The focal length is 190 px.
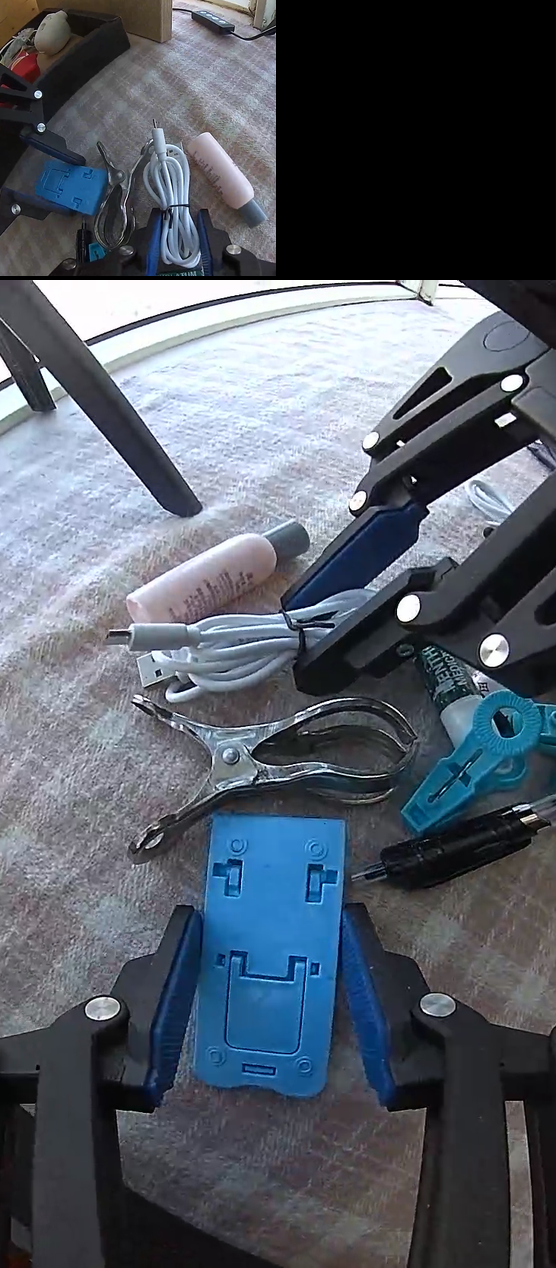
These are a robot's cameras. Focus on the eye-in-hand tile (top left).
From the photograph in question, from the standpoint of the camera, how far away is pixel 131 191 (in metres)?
0.14

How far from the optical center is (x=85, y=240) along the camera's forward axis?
127mm

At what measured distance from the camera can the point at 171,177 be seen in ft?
0.38

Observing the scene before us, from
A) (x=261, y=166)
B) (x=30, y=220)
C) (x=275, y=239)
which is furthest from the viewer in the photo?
(x=30, y=220)

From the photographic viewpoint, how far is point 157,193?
5.06 inches

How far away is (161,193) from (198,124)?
0.07 meters

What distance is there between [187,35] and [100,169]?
183 millimetres

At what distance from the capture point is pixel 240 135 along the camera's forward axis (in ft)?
0.44

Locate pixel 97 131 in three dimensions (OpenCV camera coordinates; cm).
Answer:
(-3.8, -0.7, 17.7)

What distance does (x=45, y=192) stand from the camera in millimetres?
156

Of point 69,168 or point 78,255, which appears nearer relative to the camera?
point 78,255

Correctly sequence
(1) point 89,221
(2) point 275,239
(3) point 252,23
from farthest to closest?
(3) point 252,23
(1) point 89,221
(2) point 275,239

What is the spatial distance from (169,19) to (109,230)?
219 mm

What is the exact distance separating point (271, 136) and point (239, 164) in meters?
0.04

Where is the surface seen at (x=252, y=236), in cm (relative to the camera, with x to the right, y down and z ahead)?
(7.5, 6.6, 10.0)

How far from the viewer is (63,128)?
0.638ft

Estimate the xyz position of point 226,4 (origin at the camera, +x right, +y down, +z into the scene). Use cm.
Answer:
(11.6, -21.0, 21.5)

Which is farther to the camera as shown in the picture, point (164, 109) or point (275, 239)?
point (164, 109)

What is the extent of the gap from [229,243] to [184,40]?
213 millimetres

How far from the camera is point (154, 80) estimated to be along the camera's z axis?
18.4 centimetres

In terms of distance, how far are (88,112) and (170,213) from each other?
0.430ft

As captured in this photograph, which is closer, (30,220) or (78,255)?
(78,255)

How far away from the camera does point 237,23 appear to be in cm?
19.9
